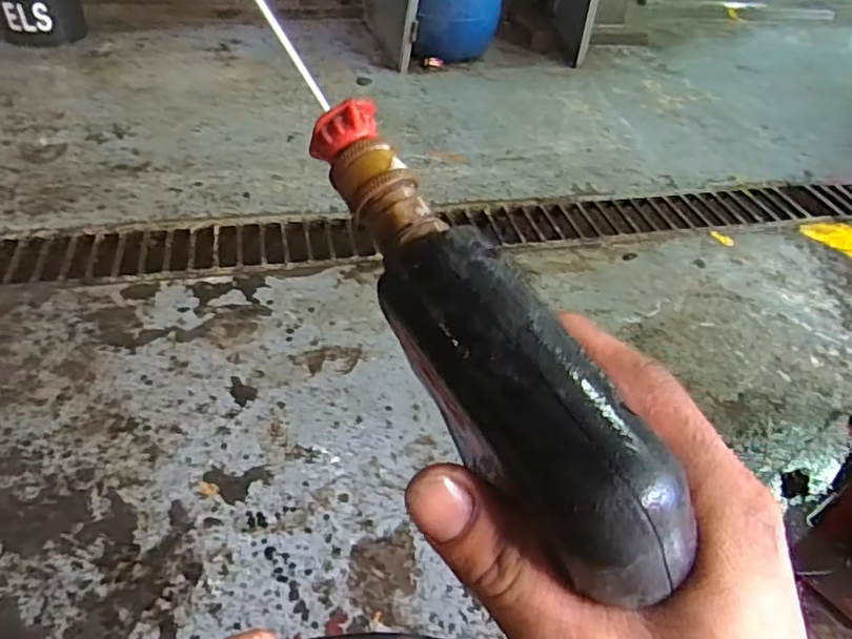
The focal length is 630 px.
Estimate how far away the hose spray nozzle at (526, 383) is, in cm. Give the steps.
Opposite edges: (311, 136), (680, 585)
True size ≈ 15.5 cm
Size in pixels = sqrt((680 - 311)^2 + (585 - 136)^2) = 581 px
Distance = focal length * true size / size in pixels = 630 * 15.5 / 581 = 16.8 cm
